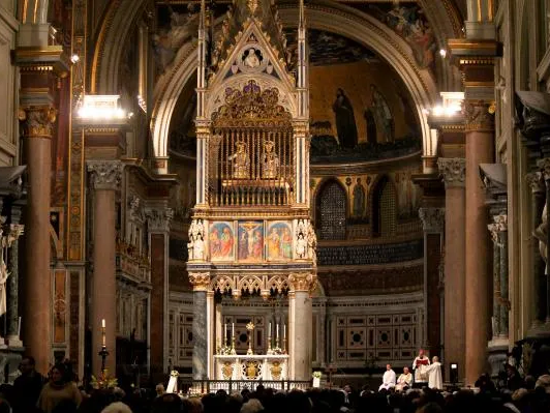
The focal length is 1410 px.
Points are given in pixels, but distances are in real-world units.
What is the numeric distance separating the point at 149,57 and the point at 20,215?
2083cm

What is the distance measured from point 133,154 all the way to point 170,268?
629 centimetres

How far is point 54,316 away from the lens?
40.0 metres

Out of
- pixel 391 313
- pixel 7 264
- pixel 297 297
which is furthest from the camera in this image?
pixel 391 313

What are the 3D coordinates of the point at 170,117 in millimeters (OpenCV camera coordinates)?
(-3738, -3167, 50166)

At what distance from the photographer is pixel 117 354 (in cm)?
4413

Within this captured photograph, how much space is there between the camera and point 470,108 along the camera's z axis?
3303 centimetres

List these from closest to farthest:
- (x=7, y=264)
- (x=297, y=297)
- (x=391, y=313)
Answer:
(x=7, y=264), (x=297, y=297), (x=391, y=313)

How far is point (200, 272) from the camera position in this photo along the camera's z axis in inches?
1520

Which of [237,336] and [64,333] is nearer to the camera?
[64,333]

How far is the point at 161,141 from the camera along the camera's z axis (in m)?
50.0

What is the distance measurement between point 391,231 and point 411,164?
298 centimetres

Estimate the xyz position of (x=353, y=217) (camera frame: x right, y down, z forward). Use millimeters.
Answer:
(3083, 449, 55675)

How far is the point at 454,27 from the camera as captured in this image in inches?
1716

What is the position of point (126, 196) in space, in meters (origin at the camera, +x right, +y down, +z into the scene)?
(-4.88, -0.34, 46.28)

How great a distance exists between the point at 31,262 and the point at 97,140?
34.1 feet

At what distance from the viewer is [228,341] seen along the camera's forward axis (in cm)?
5327

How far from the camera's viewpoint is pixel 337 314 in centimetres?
5533

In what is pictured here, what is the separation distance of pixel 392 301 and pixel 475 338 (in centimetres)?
2038

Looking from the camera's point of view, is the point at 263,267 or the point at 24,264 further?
the point at 263,267

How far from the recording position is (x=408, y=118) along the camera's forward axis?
170ft

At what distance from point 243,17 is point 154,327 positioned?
1458 centimetres

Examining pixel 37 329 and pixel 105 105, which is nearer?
pixel 37 329
